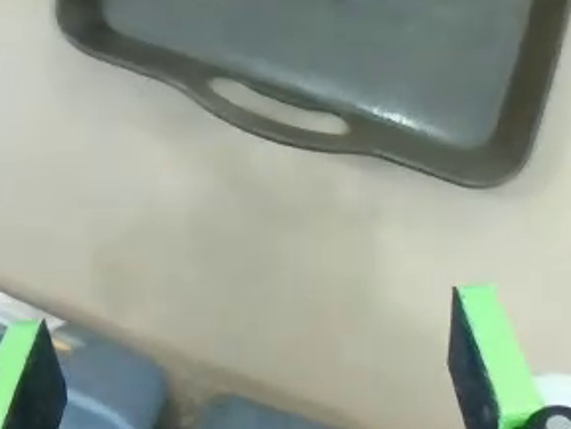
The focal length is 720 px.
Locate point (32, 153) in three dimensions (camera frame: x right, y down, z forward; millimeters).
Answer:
(-157, -36, 426)

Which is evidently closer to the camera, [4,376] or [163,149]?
[4,376]

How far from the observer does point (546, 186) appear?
1.375 feet

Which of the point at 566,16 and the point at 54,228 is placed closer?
the point at 566,16

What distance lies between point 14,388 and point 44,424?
1.6 cm

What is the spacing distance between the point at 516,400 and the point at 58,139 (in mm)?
369

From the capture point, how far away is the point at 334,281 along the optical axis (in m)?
0.427

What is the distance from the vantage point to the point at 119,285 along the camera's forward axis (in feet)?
1.413

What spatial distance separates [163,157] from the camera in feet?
1.390

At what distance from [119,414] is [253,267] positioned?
143 millimetres

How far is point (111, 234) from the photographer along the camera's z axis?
42.8 cm

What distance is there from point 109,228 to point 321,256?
129 millimetres

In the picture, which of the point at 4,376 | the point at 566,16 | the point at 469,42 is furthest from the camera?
the point at 469,42

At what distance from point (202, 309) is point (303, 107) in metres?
0.134

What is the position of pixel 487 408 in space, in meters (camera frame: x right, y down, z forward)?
(0.034, 0.033, 0.115)

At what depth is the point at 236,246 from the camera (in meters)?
0.427

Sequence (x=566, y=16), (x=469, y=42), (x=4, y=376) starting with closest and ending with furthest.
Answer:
1. (x=4, y=376)
2. (x=566, y=16)
3. (x=469, y=42)

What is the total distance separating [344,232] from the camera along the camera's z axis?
0.424 metres

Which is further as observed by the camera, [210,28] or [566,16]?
[210,28]

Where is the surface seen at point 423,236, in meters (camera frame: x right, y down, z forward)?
(0.082, 0.014, 0.423)

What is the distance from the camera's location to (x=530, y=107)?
1.285 ft

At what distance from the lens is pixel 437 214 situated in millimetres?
422

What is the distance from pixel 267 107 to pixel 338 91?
1.68 inches
